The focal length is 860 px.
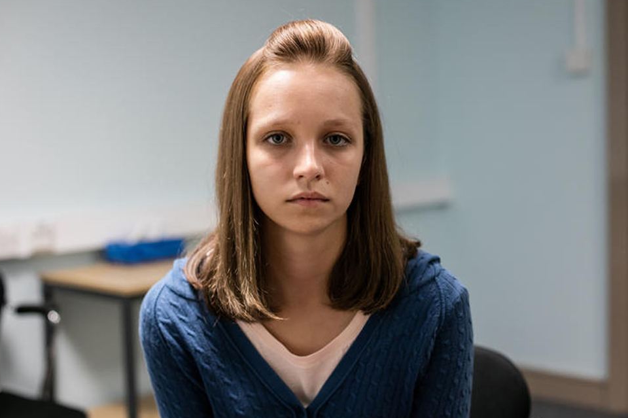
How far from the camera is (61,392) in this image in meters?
2.85

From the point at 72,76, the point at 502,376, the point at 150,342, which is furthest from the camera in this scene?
the point at 72,76

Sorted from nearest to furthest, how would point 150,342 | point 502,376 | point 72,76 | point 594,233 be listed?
point 150,342 < point 502,376 < point 72,76 < point 594,233

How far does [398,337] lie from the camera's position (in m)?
1.20

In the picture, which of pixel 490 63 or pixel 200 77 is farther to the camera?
pixel 490 63

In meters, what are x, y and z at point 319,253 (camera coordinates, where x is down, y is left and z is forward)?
(0.06, -0.01, 1.22)

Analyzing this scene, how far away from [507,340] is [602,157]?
879 mm

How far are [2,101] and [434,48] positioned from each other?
2011mm

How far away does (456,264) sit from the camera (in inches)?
152

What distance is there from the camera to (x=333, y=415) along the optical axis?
1194mm

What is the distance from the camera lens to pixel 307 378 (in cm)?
121

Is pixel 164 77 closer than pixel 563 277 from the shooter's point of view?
Yes

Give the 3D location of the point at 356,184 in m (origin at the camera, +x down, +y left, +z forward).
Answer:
(-0.03, -0.06, 1.17)

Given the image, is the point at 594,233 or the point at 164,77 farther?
the point at 594,233

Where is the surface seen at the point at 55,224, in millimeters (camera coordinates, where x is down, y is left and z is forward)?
(49, 812, 2718)

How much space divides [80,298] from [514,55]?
2.01m

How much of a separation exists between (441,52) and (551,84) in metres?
0.55

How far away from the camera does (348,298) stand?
121 cm

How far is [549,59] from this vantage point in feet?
11.5

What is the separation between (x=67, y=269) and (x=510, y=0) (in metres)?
2.05

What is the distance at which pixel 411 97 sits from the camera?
378 centimetres

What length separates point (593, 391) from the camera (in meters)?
3.50

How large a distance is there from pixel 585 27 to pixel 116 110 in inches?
73.1
